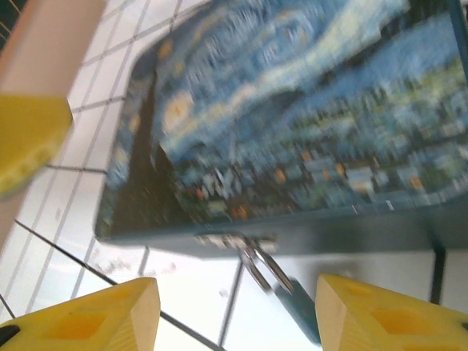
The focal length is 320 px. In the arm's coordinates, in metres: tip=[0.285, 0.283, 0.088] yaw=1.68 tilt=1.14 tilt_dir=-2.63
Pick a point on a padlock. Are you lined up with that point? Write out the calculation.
Padlock: pixel (297, 305)
Spot straight below the gripper: (240, 293)
Gap right in the image: about -0.009 m (as if seen from straight overhead; perspective puts the point's pixel right of the landing spot)
Gap up in the image: about 0.003 m
Image right, in the arm's axes = (cos(yaw), sin(yaw)) = (cos(1.68), sin(1.68)) = (-0.109, 0.994)
Image up, in the arm's axes = (-sin(yaw), cos(yaw)) = (-0.994, -0.109)
Move = gap right * image right + gap up * image up = -0.009 * (-0.109, 0.994) + 0.003 * (-0.994, -0.109) = (-0.002, -0.009) m
Target = tip + move = (0.285, 0.283) + (-0.002, -0.009) = (0.283, 0.274) m
Length of the move = sqrt((-0.002)^2 + (-0.009)^2) = 0.009 m
Lined up (within 0.02 m)? 0.009 < 0.02, so yes
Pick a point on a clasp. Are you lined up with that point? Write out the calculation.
Clasp: pixel (234, 241)
Spot straight below the gripper: (240, 293)
Gap right in the image: about -0.011 m
Gap up in the image: about 0.021 m
Image right, in the arm's axes = (cos(yaw), sin(yaw)) = (cos(1.68), sin(1.68)) = (-0.109, 0.994)
Image up, in the arm's axes = (-sin(yaw), cos(yaw)) = (-0.994, -0.109)
Move = gap right * image right + gap up * image up = -0.011 * (-0.109, 0.994) + 0.021 * (-0.994, -0.109) = (-0.020, -0.013) m
Target = tip + move = (0.285, 0.283) + (-0.020, -0.013) = (0.265, 0.270) m
Length of the move = sqrt((-0.020)^2 + (-0.013)^2) = 0.024 m
Lined up (within 0.02 m)? 0.024 >= 0.02, so no
